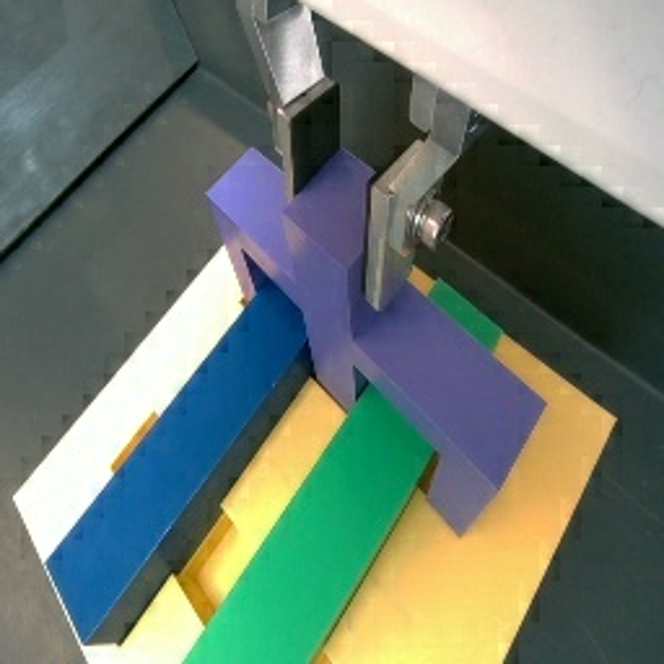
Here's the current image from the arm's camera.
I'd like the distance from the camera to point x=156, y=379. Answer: 24.3 cm
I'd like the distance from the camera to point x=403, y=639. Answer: 17.1 cm
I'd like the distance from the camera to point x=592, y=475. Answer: 23.3 cm
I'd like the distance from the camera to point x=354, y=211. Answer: 13.1 cm
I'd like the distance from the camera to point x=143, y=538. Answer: 18.0 cm
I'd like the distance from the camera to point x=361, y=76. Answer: 28.6 cm
